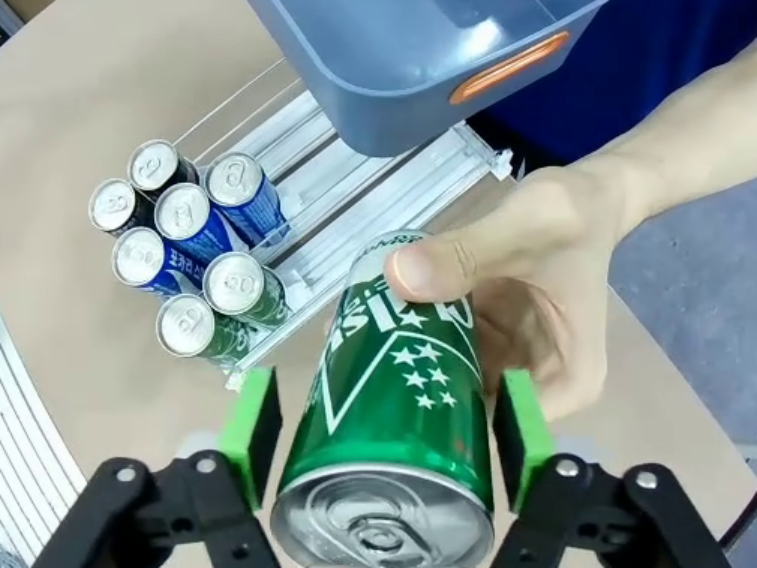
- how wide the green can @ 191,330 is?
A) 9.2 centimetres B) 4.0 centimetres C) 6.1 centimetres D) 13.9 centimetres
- B
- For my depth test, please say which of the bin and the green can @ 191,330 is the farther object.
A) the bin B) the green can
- B
